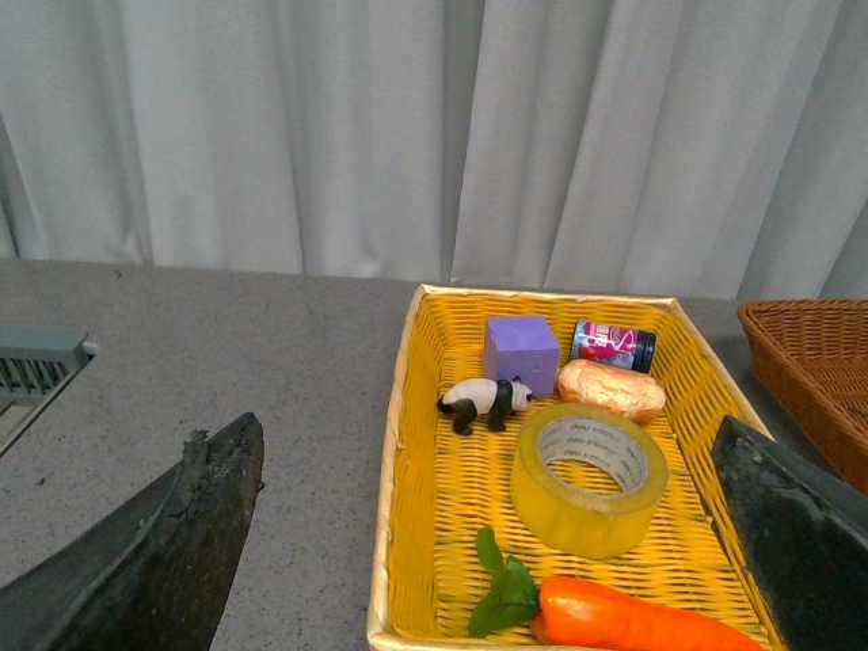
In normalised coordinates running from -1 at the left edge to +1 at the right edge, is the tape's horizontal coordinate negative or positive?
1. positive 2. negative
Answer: 1
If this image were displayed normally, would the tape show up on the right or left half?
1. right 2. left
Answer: 1
